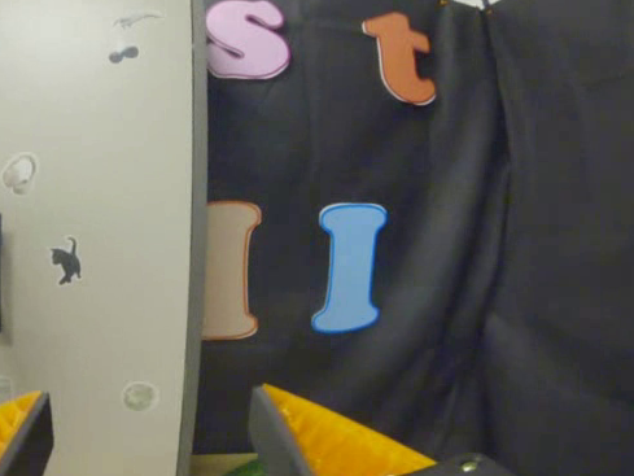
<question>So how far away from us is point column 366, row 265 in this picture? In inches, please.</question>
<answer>36.7</answer>
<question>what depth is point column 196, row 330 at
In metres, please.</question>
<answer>0.441</answer>
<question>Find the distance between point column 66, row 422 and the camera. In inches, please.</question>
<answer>15.2</answer>
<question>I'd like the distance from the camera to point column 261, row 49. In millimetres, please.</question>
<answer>828</answer>
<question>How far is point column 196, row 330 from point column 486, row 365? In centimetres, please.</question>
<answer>88.6</answer>
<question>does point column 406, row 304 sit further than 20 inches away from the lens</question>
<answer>yes</answer>
